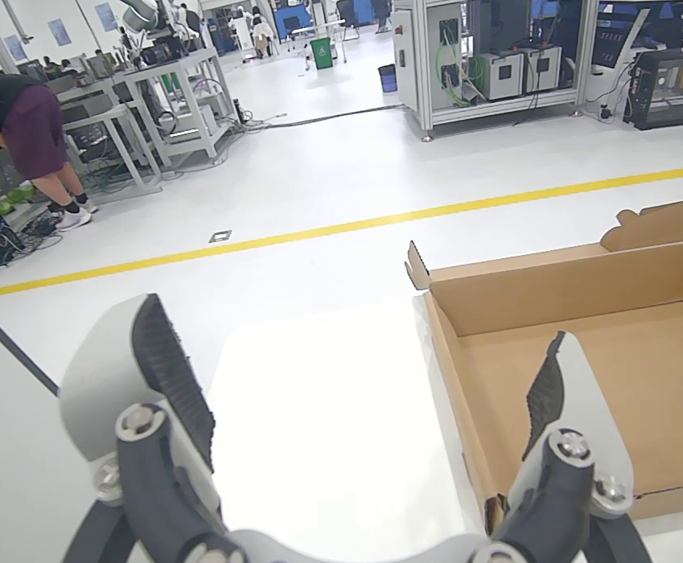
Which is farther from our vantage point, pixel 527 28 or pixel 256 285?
pixel 527 28

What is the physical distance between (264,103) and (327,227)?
3225 mm

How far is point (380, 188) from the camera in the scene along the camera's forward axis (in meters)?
2.45

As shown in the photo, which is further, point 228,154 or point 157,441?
point 228,154

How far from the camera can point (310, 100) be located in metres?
4.49

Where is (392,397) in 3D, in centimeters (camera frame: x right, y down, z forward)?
(5.0, 11.4, 36.8)

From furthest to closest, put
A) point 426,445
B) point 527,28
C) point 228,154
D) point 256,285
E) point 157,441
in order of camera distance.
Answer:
point 228,154
point 527,28
point 256,285
point 426,445
point 157,441

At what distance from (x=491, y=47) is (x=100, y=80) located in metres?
3.12

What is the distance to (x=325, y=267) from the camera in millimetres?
1878

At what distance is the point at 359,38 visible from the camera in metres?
6.39

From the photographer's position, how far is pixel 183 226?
2.60m

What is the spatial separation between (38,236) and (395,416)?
11.922ft

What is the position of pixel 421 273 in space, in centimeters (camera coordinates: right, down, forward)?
(8.8, -0.8, 42.5)

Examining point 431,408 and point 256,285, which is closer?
point 431,408

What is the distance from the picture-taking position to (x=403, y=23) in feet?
9.36

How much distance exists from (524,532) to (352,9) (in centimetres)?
735.6

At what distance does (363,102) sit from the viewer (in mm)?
4095

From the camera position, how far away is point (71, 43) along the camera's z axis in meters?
4.33

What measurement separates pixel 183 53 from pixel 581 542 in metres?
4.17

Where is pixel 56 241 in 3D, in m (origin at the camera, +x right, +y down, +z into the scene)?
(-2.089, -0.294, 2.842)

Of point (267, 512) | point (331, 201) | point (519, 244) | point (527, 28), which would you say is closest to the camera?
point (267, 512)

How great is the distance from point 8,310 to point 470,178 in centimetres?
279.2

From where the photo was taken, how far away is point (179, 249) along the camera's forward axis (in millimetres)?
2333
